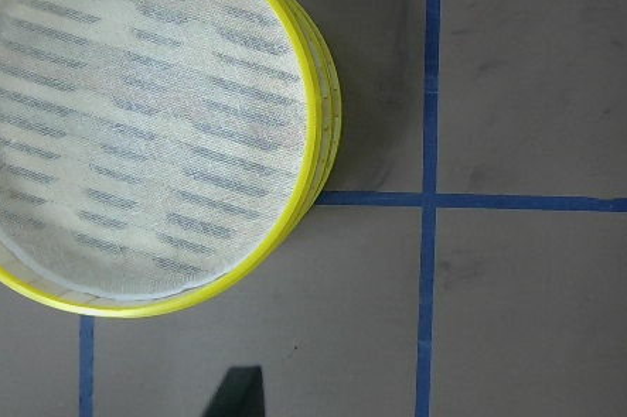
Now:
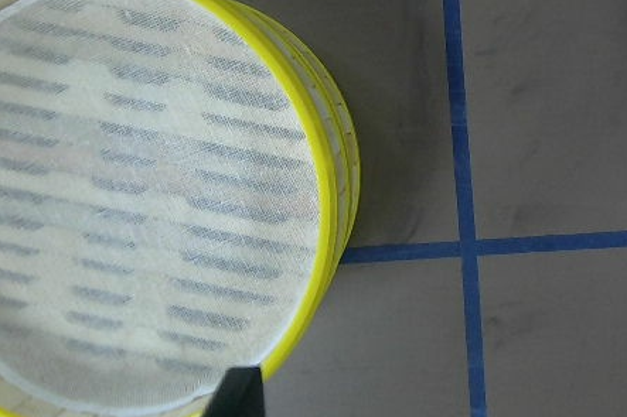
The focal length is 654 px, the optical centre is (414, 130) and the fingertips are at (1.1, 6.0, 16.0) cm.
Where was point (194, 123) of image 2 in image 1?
[205, 59]
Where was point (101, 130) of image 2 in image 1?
[124, 58]
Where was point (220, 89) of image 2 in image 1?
[230, 33]
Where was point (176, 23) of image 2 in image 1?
out of view
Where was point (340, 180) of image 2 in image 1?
[325, 119]
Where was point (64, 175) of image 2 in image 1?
[89, 94]
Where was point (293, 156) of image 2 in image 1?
[288, 94]
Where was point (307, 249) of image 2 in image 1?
[291, 174]
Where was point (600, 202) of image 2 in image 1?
[546, 170]
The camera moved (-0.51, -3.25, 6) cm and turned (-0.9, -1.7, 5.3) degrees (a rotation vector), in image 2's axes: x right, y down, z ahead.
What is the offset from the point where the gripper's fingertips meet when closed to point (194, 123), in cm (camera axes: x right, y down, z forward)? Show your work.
Match in image 1: (205, 59)
Lens distortion: small
Without the rotation = (205, 59) rotated by (0.9, 1.7, -5.3) degrees = (220, 68)
Parallax in y = 68 - 123 = -55 px
Pixels from centre = 68 - 130 = -62 px
Depth = (focal length * move down - pixels from centre * move ahead) / parallax = (654 * (-3.25) - (-62) * 6) / (-55) = (-2125.5 - (-372)) / (-55) = -1753.5 / (-55) = 31.9 cm
Right of the camera = (x - centre x) * depth / focal length = (194 - 414) * 31.9 / 654 = -10.7 cm
Down from the camera = (y - centre y) * depth / focal length = (123 - 130) * 31.9 / 654 = -0.3 cm
From the fingertips = (right, down, depth) - fingertips = (-10.7, -0.3, 31.9) - (1.1, 6.0, 16.0) = (-11.8, -6.3, 15.9) cm
If I closed now, would that point be between the fingertips? no
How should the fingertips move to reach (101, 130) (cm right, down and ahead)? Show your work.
Match in image 1: (124, 58)
Lens distortion: small
Without the rotation = (124, 58) rotated by (0.9, 1.7, -5.3) degrees = (141, 75)
Parallax in y = 75 - 130 = -55 px
Pixels from centre = 75 - 130 = -55 px
Depth = (focal length * move down - pixels from centre * move ahead) / parallax = (654 * (-3.25) - (-55) * 6) / (-55) = (-2125.5 - (-330)) / (-55) = -1795.5 / (-55) = 32.6 cm
Right of the camera = (x - centre x) * depth / focal length = (101 - 414) * 32.6 / 654 = -15.6 cm
Down from the camera = (y - centre y) * depth / focal length = (130 - 130) * 32.6 / 654 = 0.0 cm
From the fingertips = (right, down, depth) - fingertips = (-15.6, 0.0, 32.6) - (1.1, 6.0, 16.0) = (-16.7, -6.0, 16.6) cm
If I closed now, would that point be between the fingertips? no
